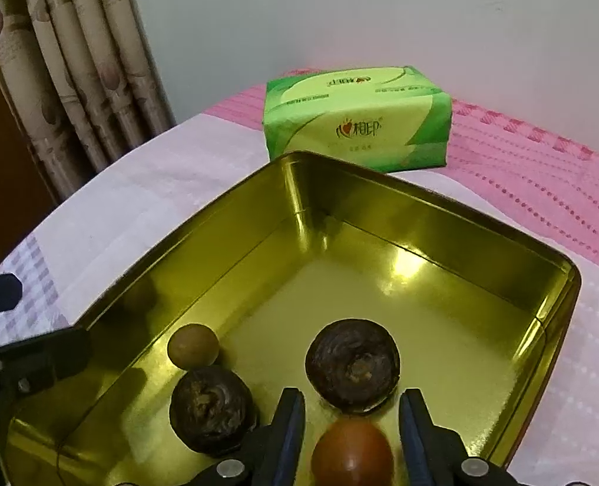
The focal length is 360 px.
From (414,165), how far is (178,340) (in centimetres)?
20.3

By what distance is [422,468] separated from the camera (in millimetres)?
71

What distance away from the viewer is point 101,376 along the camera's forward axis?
0.169m

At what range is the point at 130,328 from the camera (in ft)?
0.578

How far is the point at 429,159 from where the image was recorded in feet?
0.843

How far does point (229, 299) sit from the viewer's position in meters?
0.203

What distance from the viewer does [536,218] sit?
0.203 m

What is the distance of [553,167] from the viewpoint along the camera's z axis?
24.0 centimetres

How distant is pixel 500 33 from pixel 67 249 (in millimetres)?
451

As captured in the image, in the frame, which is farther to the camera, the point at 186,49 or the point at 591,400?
the point at 186,49

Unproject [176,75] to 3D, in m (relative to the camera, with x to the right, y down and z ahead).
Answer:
(-0.340, -0.462, 0.870)

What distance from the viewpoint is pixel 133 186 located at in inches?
12.79

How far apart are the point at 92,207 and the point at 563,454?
1.354 ft

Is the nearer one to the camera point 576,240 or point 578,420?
point 578,420

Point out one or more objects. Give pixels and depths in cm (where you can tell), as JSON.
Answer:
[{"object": "shiny gold metal tray", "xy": [542, 353]}, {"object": "smooth red tomato", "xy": [351, 465], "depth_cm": 10.6}, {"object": "green tissue pack", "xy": [356, 118], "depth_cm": 23.6}]

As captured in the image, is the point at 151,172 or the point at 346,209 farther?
the point at 151,172

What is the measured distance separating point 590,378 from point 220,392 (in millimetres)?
176

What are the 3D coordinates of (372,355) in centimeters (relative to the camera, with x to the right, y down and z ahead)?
(2.9, 4.5, 13.8)
